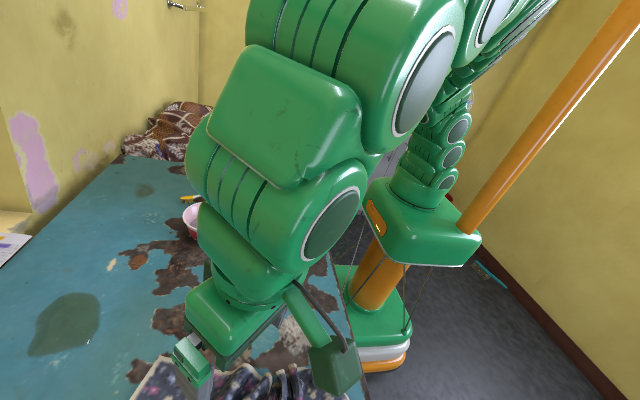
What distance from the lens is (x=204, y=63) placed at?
1741 millimetres

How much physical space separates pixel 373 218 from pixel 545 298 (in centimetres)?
178.5

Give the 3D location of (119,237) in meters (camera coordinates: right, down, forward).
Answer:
(-0.417, 0.078, 0.523)

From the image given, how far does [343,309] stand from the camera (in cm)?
53.2

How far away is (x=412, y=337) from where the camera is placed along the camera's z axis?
55.04 inches

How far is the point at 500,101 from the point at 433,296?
1836mm

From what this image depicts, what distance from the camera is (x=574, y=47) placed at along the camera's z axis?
1770 millimetres

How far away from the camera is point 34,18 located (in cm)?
45.2

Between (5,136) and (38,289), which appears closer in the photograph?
(38,289)

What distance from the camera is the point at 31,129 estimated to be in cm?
47.6

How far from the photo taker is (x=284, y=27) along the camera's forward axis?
0.378 ft

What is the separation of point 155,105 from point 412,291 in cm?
177.0

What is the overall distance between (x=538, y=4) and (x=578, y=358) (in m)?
2.244

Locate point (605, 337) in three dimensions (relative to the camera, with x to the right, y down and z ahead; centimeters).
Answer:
(164.6, 79.3, 145.0)

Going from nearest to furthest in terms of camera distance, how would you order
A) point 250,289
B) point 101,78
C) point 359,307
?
point 250,289 < point 101,78 < point 359,307

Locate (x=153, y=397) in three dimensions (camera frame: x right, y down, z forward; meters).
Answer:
(-0.224, 0.265, 0.338)

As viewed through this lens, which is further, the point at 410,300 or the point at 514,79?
the point at 514,79

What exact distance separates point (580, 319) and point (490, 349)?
636 millimetres

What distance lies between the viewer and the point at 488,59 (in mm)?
361

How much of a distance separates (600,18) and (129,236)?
281.3 centimetres

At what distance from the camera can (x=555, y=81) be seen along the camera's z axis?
73.05 inches

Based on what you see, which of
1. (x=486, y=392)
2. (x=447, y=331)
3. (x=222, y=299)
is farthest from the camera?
(x=447, y=331)
